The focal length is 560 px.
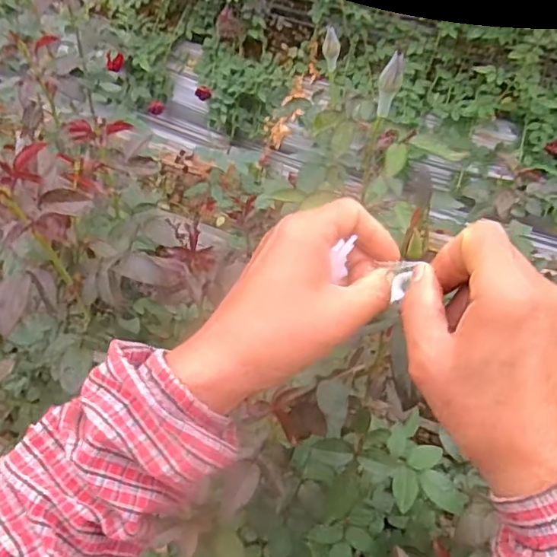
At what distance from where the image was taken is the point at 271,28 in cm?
199.6

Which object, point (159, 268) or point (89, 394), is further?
point (159, 268)

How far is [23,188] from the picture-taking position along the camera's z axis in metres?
0.48

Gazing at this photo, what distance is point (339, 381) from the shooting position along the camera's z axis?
0.50m

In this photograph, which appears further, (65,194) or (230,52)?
(230,52)

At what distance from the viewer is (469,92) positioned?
182.2cm

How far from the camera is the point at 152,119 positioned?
6.907ft

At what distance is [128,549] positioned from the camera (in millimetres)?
316

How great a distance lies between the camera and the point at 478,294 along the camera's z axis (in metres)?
0.27

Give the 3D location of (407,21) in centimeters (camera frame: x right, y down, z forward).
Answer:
(41.5, -82.7, 180.3)

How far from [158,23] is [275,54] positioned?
472mm

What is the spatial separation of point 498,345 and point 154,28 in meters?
2.15

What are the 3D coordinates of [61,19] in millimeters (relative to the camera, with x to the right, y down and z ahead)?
(-897, -1069, 2311)

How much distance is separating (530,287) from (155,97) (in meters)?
2.03

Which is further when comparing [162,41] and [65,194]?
[162,41]

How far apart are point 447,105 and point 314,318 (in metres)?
1.67

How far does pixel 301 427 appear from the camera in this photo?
52.0cm

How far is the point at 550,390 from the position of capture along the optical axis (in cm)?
26.3

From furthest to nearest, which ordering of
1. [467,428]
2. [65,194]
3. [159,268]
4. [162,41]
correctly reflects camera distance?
[162,41] > [159,268] > [65,194] > [467,428]

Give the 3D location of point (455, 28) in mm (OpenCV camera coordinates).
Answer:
(551, -778, 1743)

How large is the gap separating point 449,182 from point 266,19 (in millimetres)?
858

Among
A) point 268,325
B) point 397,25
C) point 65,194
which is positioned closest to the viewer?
point 268,325

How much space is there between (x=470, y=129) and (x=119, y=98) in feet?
4.09
